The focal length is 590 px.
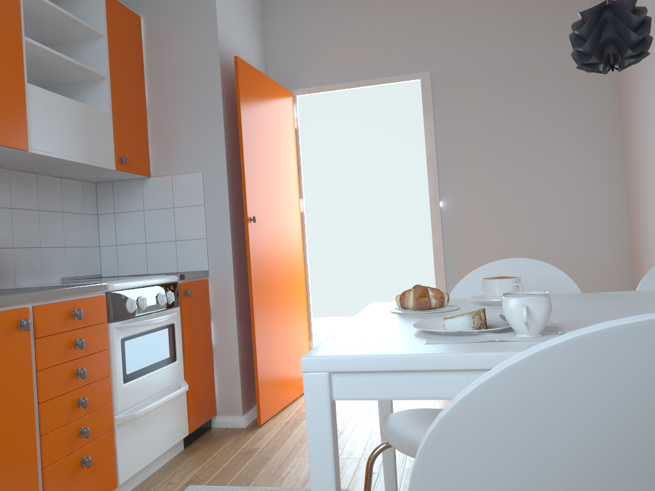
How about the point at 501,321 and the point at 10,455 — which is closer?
the point at 501,321

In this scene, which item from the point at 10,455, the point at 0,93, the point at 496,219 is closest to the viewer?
the point at 10,455

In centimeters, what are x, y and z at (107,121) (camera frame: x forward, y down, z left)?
(292, -63, 111)

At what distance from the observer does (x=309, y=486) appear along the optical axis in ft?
7.70

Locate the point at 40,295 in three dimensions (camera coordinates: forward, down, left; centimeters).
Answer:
(190, 16, 94)

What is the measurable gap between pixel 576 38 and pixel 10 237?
8.14 feet

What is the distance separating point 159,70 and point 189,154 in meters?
0.52

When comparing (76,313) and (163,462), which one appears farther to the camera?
(163,462)

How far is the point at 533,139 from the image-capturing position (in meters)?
3.76

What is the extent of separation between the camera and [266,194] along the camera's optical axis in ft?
11.3

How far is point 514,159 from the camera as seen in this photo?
3.78 metres

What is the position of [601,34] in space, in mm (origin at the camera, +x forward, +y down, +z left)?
(1318, -471, -610)

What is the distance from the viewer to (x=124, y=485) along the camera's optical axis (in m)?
2.37

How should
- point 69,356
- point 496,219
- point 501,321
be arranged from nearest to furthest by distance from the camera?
point 501,321
point 69,356
point 496,219

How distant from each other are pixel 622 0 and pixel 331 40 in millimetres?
2926

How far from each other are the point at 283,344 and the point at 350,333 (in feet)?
8.16

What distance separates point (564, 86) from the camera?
3.72 metres

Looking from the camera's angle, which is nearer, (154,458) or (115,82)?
(154,458)

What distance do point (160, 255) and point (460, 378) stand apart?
8.80 ft

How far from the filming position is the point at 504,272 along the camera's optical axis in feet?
6.01

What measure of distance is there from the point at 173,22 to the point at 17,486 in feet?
8.21

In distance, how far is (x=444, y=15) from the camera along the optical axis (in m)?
3.86

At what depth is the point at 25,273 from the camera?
2.77m
